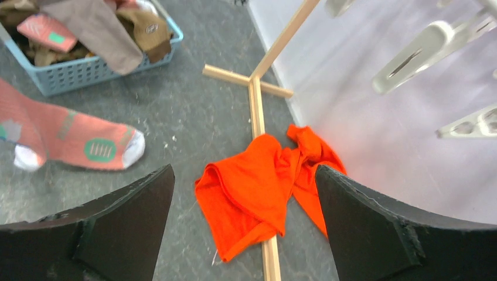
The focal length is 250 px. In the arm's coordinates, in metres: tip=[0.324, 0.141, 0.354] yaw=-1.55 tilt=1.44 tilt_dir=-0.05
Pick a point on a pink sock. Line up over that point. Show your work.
Pink sock: at (61, 134)
Spot straight below the gripper: (146, 246)
Gap right in the image: about -0.161 m
Gap up in the image: about 0.144 m
Image right, in the arm's axes = (cos(yaw), sin(yaw)) = (cos(-1.55), sin(-1.55)) = (0.021, -1.000)
Image up, in the arm's axes = (-sin(yaw), cos(yaw)) = (1.000, 0.021)
Move = gap right * image right + gap up * image up = -0.161 * (0.021, -1.000) + 0.144 * (1.000, 0.021) = (0.141, 0.164) m
New position = tip + move = (0.324, 0.141) + (0.141, 0.164) = (0.465, 0.305) m
Distance to move = sqrt(0.141^2 + 0.164^2) = 0.216 m
Lined up already (within 0.02 m)? 0.216 >= 0.02, so no
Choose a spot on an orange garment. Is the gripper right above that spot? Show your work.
Orange garment: at (247, 184)
Spot straight below the gripper: (146, 246)
Gap right in the image: about 0.165 m
Gap up in the image: about 0.123 m
Image right, in the arm's axes = (cos(yaw), sin(yaw)) = (cos(-1.55), sin(-1.55)) = (0.021, -1.000)
Image up, in the arm's axes = (-sin(yaw), cos(yaw)) = (1.000, 0.021)
Move = gap right * image right + gap up * image up = 0.165 * (0.021, -1.000) + 0.123 * (1.000, 0.021) = (0.126, -0.162) m
New position = tip + move = (0.324, 0.141) + (0.126, -0.162) = (0.450, -0.021) m
Distance to move = sqrt(0.126^2 + (-0.162)^2) = 0.205 m
Lined up (within 0.02 m)? 0.205 >= 0.02, so no
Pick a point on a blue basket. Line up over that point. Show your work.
Blue basket: at (61, 77)
Spot straight below the gripper: (146, 246)
Gap right in the image: about -0.194 m
Gap up in the image: about 0.248 m
Image right, in the arm's axes = (cos(yaw), sin(yaw)) = (cos(-1.55), sin(-1.55)) = (0.021, -1.000)
Image up, in the arm's axes = (-sin(yaw), cos(yaw)) = (1.000, 0.021)
Move = gap right * image right + gap up * image up = -0.194 * (0.021, -1.000) + 0.248 * (1.000, 0.021) = (0.244, 0.199) m
New position = tip + move = (0.324, 0.141) + (0.244, 0.199) = (0.568, 0.340) m
Distance to move = sqrt(0.244^2 + 0.199^2) = 0.315 m
Lined up already (within 0.02 m)? 0.315 >= 0.02, so no
